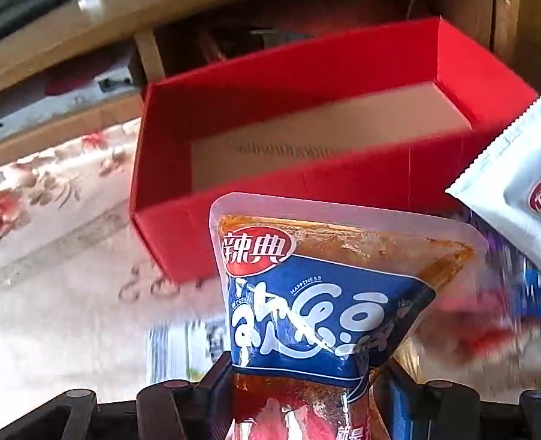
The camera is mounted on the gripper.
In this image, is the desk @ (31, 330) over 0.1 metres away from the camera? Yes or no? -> Yes
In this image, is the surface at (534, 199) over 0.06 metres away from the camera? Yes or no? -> Yes
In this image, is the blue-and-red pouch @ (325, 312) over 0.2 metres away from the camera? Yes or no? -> No
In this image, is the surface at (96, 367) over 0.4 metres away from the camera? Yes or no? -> No
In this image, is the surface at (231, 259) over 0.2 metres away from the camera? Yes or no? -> No
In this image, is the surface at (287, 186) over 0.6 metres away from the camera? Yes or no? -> No
